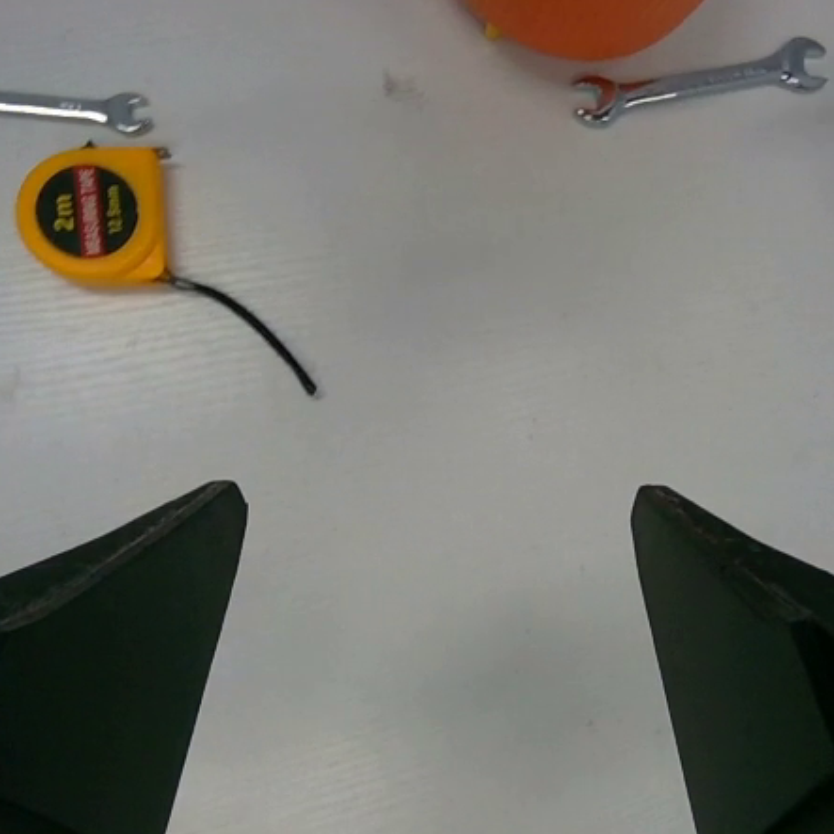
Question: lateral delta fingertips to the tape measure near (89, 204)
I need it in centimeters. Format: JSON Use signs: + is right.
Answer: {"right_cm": -15.0}

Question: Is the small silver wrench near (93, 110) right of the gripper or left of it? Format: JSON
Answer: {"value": "left"}

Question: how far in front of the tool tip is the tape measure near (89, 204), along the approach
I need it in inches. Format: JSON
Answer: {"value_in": 6.9}

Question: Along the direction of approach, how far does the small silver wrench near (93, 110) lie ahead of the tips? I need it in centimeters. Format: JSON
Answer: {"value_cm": 22.4}

